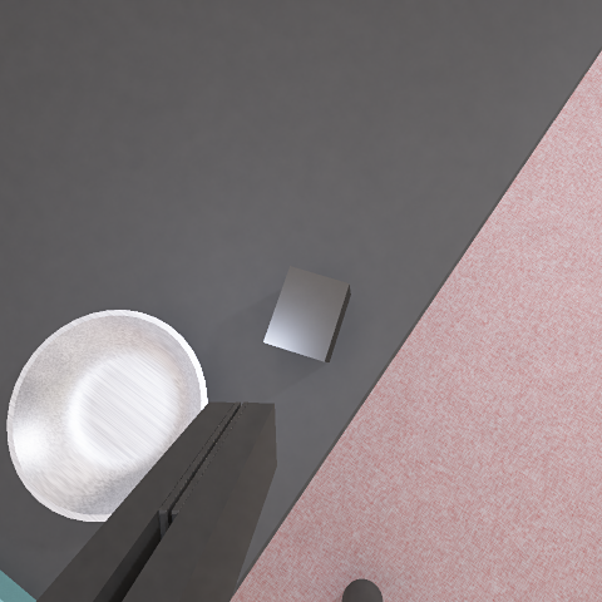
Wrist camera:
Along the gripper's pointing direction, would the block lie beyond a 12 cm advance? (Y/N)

N

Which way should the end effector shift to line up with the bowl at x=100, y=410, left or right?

left

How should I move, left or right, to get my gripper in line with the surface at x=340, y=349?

right

